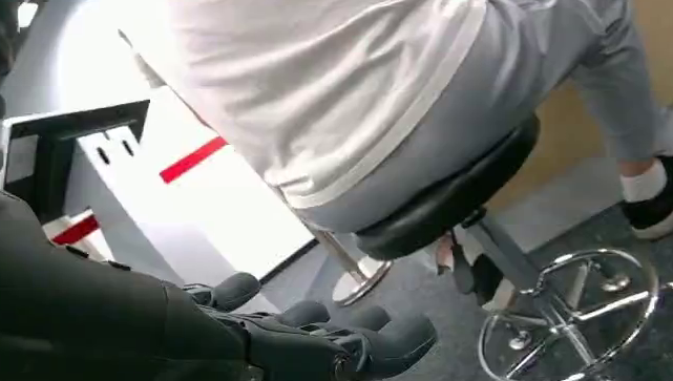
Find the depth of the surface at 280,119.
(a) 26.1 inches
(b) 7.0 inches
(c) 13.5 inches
(a) 26.1 inches
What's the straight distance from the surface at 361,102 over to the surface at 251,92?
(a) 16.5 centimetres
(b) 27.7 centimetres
(a) 16.5 centimetres
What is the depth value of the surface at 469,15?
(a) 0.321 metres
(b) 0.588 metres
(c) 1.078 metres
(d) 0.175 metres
(b) 0.588 metres
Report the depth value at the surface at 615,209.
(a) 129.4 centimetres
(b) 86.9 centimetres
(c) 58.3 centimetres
(a) 129.4 centimetres
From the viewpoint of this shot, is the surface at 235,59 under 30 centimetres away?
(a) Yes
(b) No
(b) No
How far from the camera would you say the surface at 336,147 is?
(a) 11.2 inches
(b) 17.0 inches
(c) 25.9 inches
(c) 25.9 inches
